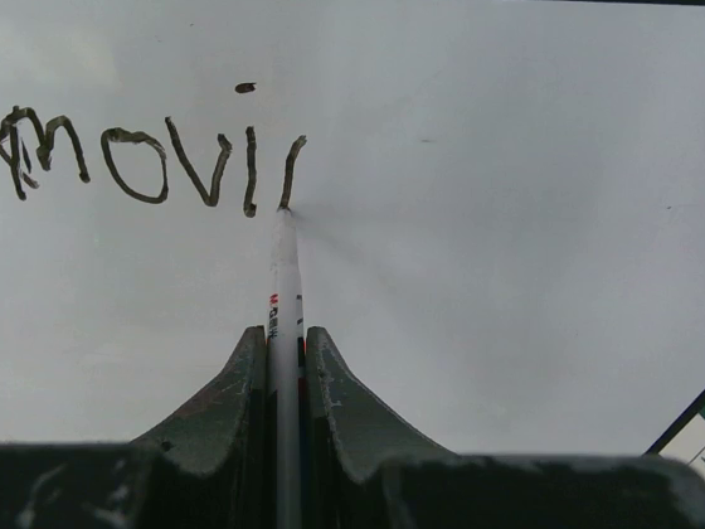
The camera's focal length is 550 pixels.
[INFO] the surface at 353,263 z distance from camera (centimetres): 19.8
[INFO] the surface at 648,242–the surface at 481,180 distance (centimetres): 6.4
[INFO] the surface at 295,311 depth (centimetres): 14.7
